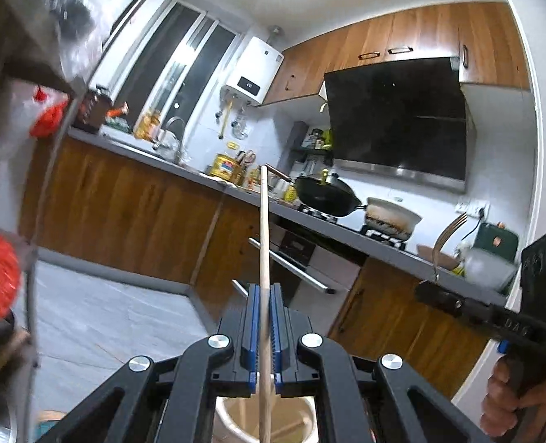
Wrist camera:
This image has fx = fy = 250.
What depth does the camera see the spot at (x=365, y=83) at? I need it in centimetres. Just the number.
117.8
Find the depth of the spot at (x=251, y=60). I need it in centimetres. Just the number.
176.2
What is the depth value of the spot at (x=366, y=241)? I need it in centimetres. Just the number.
68.7
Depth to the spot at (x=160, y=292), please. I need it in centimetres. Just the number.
146.5
